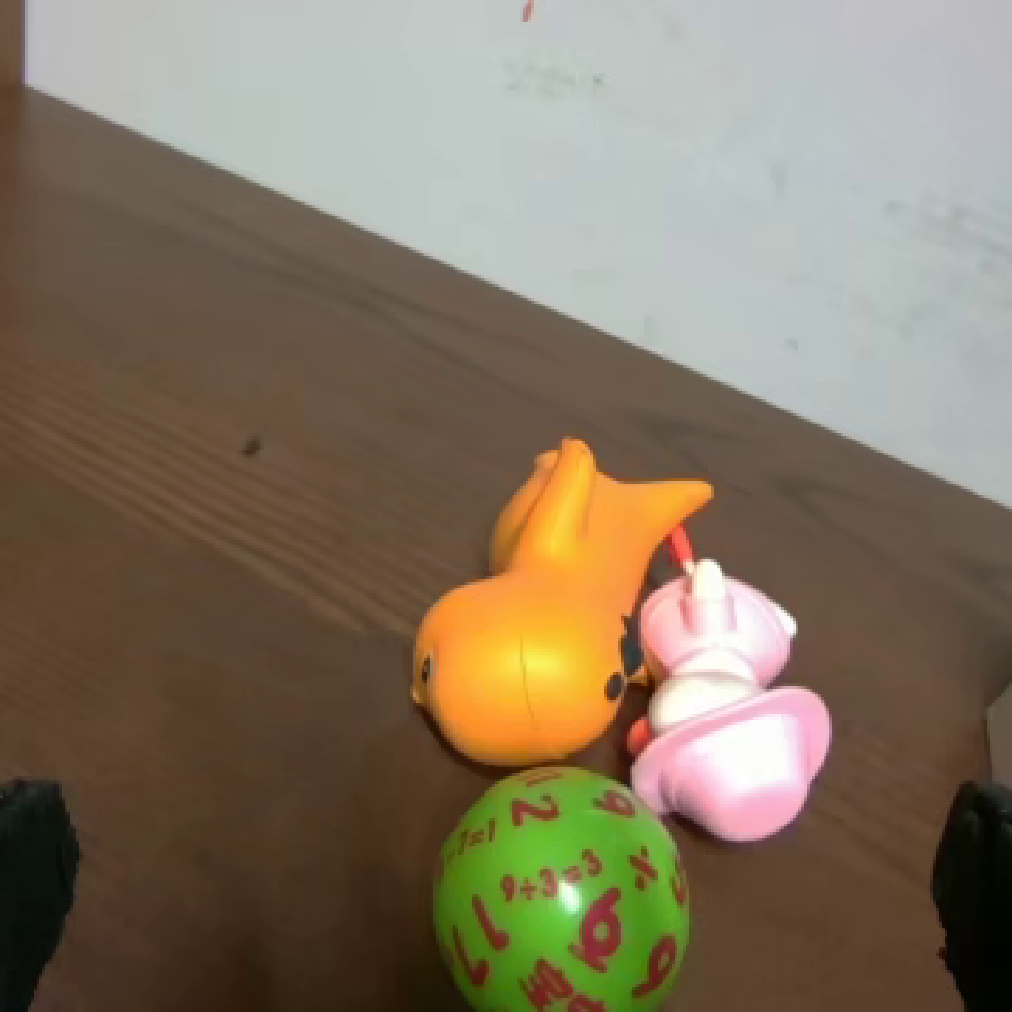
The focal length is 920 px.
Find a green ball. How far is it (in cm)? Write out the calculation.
Location: (560, 889)
Edge pixels: (437, 889), (687, 889)
Apparent size = 687 − 437 = 250 px
Real size ≈ 6.2 cm
Distance from the camera = focal length × real size / apparent size = 920 × 6.2 / 250 = 22.8 cm
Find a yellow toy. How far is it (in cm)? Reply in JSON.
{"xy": [524, 676], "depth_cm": 27.5}
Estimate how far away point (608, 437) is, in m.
0.513
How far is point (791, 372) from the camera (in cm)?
59.7
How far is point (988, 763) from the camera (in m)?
0.389
